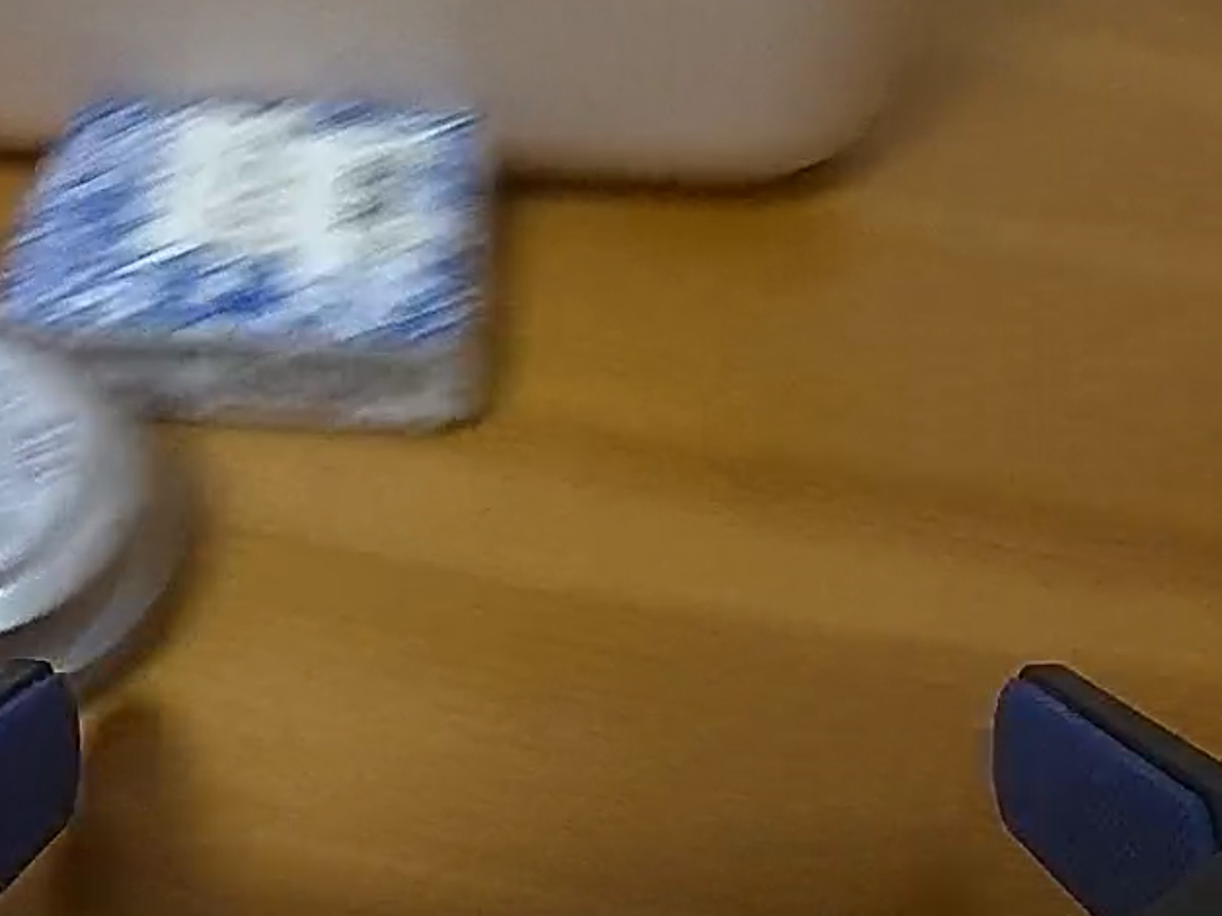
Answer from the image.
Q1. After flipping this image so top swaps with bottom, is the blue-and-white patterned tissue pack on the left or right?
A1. left

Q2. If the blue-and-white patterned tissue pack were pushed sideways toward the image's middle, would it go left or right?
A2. right

